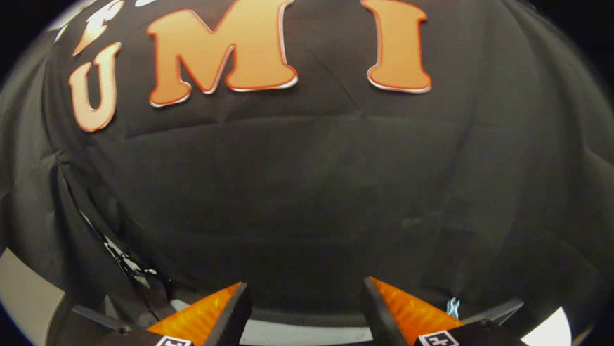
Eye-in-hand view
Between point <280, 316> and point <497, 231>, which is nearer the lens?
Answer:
It's point <497, 231>.
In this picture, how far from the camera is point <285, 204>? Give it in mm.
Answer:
620 millimeters.
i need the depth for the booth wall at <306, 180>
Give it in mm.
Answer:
Depth: 585 millimeters.
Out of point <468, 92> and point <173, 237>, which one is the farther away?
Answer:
Point <173, 237> is more distant.
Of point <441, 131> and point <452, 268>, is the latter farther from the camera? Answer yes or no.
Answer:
yes
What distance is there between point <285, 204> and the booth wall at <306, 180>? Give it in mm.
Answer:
Roughly 102 millimeters.
